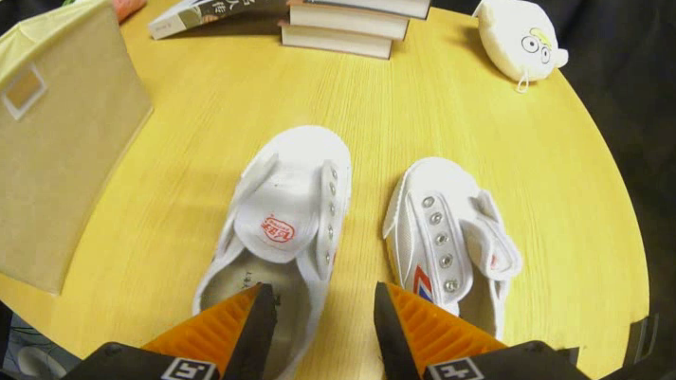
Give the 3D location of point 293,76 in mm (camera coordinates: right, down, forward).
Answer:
(-58, -167, 374)

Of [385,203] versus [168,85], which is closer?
[385,203]

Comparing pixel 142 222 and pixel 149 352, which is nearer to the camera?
pixel 149 352

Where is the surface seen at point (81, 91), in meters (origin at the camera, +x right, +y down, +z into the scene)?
(-0.229, -0.093, 0.192)

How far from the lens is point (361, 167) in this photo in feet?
0.98

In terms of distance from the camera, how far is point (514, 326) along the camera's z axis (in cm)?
21.3

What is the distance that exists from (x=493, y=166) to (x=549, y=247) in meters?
0.12

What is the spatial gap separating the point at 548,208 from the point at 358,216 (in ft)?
0.69

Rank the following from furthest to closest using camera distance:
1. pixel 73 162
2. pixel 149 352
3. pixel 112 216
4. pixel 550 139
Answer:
pixel 550 139
pixel 112 216
pixel 73 162
pixel 149 352

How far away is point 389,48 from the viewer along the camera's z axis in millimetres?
393

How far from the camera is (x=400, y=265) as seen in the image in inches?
8.50

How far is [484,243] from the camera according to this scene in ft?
0.56

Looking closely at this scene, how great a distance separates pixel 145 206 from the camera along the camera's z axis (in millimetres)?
259

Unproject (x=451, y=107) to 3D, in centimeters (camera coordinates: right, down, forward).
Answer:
(14.3, -11.6, 35.8)

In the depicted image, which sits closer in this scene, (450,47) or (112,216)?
(112,216)

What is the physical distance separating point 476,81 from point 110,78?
46.6 centimetres

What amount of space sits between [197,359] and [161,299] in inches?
6.77

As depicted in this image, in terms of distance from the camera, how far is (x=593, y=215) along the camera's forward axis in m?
0.28

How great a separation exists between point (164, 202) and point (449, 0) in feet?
2.80

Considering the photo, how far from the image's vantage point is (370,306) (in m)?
0.23

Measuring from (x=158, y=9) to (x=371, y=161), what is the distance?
26.39 inches

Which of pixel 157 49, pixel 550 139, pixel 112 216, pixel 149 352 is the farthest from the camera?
pixel 157 49

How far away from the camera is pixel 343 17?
0.35m
